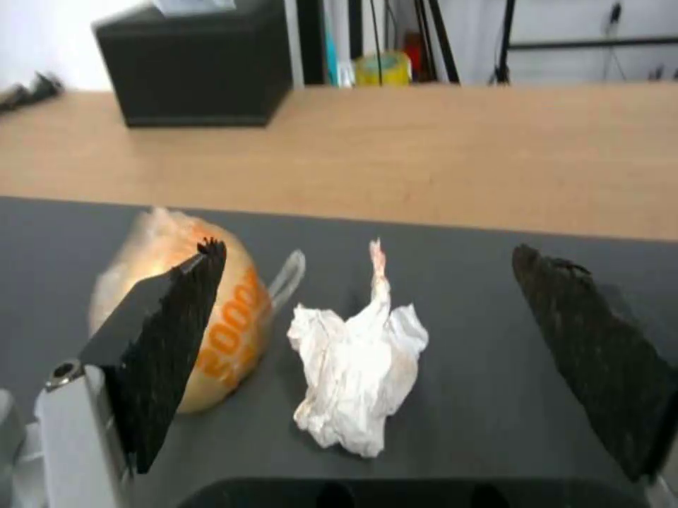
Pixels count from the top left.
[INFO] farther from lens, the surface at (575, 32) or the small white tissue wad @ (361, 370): surface at (575, 32)
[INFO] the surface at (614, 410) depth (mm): 83
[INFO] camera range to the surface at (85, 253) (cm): 26.8
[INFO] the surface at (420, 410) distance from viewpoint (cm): 17.5
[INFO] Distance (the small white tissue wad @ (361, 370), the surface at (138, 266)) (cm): 10.9
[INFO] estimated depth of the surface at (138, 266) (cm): 15.8
